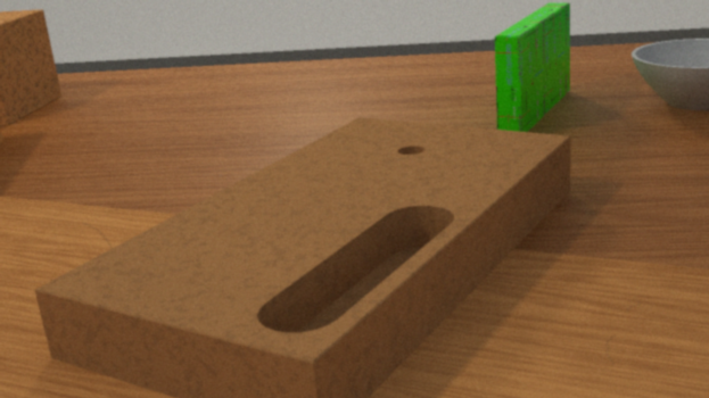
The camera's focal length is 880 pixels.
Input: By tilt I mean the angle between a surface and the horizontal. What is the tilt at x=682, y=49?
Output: About 66 deg
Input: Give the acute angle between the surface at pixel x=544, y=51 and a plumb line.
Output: About 0 deg
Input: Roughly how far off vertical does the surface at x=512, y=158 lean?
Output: About 90 deg
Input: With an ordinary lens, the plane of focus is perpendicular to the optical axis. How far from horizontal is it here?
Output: About 69 deg
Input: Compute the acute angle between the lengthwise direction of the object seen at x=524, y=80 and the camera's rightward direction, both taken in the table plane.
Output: About 62 deg
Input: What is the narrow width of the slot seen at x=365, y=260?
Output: About 0.03 metres
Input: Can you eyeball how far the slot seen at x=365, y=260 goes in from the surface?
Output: About 0.02 metres
